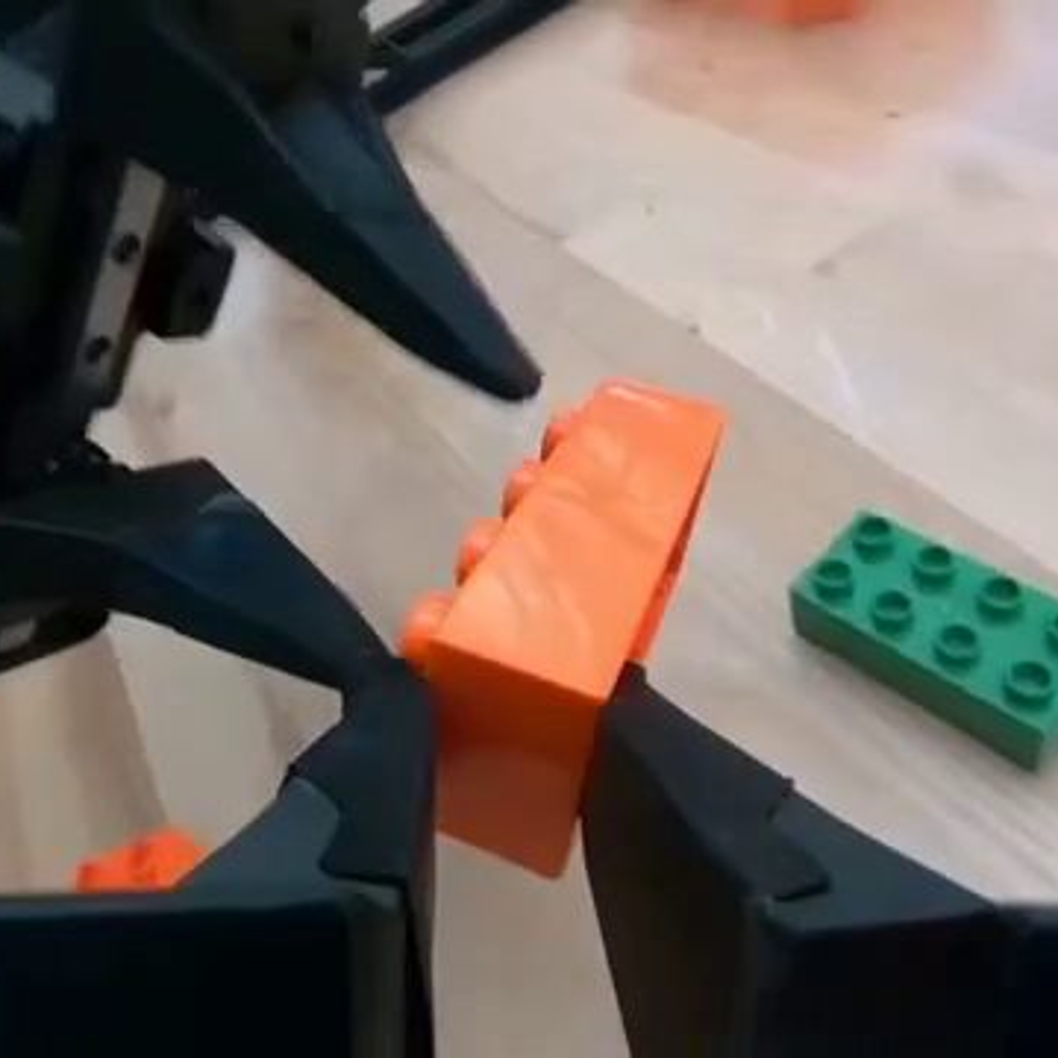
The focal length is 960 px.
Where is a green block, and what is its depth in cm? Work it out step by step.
Pixel: (1000, 656)
Opposite edges: (913, 698), (991, 567)
Apparent size = √((991 − 913)² + (698 − 567)²) = 152 px
Actual size ≈ 3.5 cm
Distance = focal length × actual size / apparent size = 960 × 3.5 / 152 = 22.1 cm
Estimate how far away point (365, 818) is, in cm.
6.8
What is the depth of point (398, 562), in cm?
31.8
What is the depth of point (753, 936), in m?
0.060
